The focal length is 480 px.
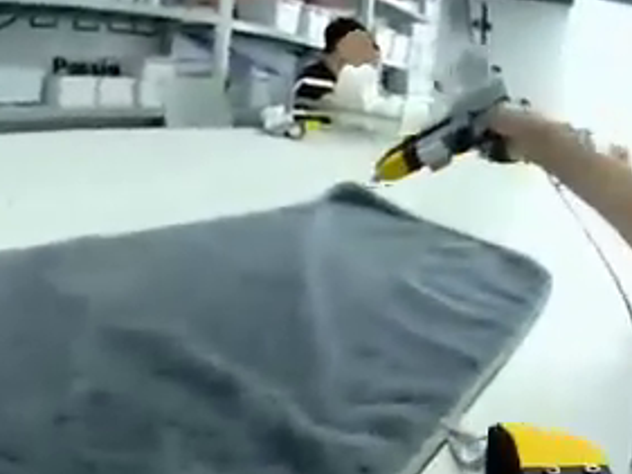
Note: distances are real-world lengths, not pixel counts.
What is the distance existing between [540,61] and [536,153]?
237.13 inches

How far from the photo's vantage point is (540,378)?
0.980 ft

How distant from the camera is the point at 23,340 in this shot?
226mm

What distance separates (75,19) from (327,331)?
114.30 inches

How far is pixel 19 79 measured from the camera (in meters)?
2.000

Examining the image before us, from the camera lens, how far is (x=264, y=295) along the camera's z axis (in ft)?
1.132

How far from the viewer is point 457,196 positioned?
34.00 inches

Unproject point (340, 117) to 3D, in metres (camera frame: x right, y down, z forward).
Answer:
(0.086, -0.375, 1.485)

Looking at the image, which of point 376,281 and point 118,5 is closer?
point 376,281

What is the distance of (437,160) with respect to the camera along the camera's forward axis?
0.529 metres

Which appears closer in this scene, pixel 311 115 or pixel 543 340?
pixel 543 340

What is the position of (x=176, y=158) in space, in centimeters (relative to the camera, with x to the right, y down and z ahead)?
(-25.4, -14.6, 84.1)

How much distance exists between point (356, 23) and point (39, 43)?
1824mm

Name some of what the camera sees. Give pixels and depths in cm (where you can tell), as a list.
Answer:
- white table (41, 167)
- grey towel (88, 403): 19.5 cm
- shelving rack (97, 3): 201.8 cm

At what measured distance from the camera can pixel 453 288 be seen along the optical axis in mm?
421

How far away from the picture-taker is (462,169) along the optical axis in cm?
126.9

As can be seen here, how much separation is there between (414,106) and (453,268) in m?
1.042

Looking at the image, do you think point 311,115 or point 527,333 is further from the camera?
point 311,115
